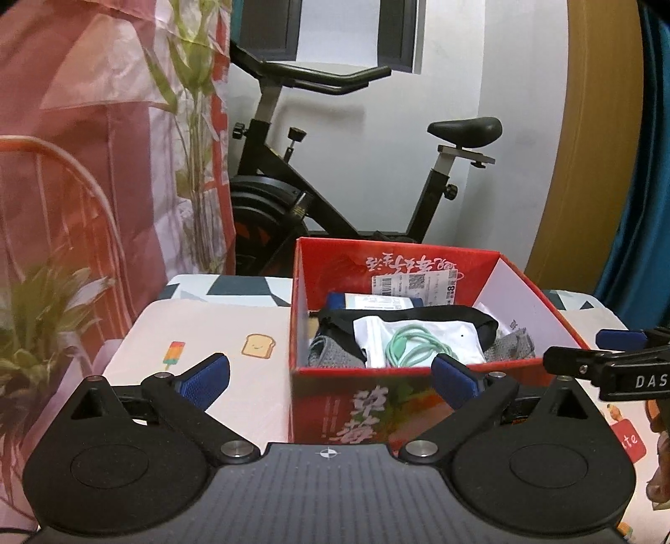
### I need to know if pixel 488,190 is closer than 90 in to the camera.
Yes.

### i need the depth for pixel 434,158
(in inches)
44.0 in from the camera.

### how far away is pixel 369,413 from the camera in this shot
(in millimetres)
The camera is 233 mm from pixel 369,413.

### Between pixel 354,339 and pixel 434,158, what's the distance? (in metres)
That's roughly 1.035 m.

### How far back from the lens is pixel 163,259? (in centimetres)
It's roughly 48.5 cm from the lens.

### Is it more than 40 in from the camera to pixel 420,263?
No.

